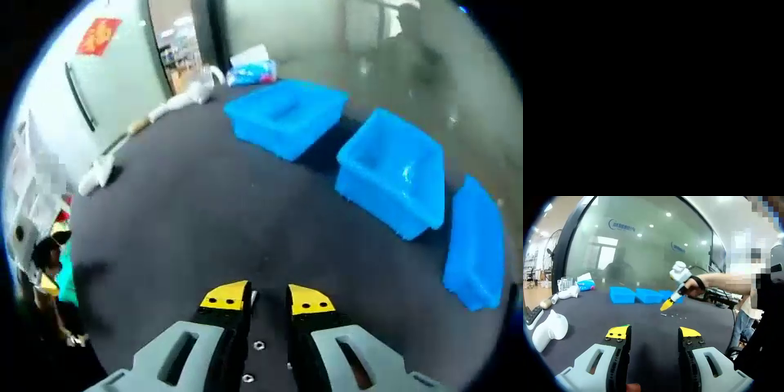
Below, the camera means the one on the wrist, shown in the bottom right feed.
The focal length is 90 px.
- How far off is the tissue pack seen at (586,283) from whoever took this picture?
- 0.417 m
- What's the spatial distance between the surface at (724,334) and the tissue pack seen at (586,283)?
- 0.740 m
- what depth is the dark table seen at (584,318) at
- 0.199 m
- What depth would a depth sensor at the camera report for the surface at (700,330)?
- 0.251 m
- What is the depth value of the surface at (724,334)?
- 0.204 m
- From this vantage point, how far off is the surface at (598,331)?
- 0.168 m
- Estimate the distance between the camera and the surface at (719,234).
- 1.170 m
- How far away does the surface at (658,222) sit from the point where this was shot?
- 0.682 m
